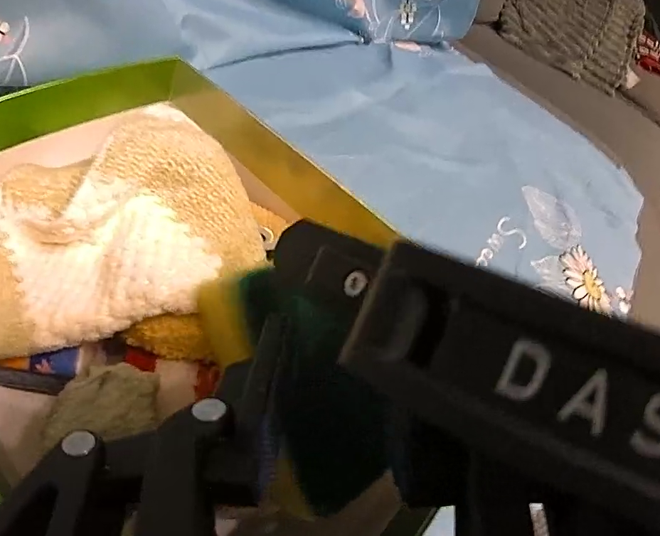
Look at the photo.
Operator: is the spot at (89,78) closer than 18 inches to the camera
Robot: Yes.
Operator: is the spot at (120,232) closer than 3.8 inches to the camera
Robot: No.
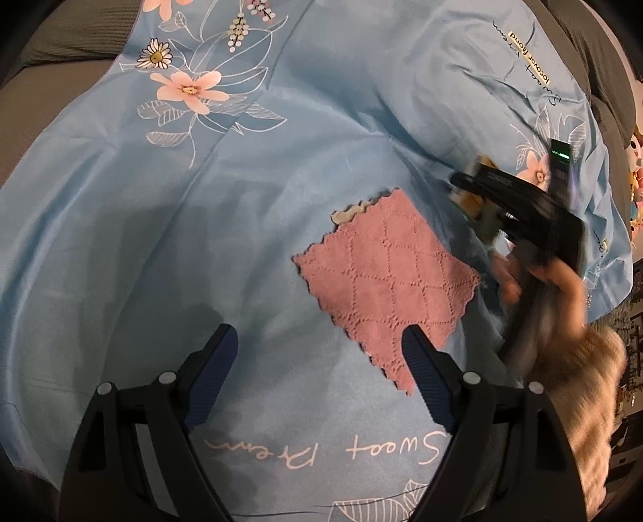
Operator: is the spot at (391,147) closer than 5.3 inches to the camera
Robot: No.
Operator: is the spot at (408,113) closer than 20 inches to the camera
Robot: Yes.
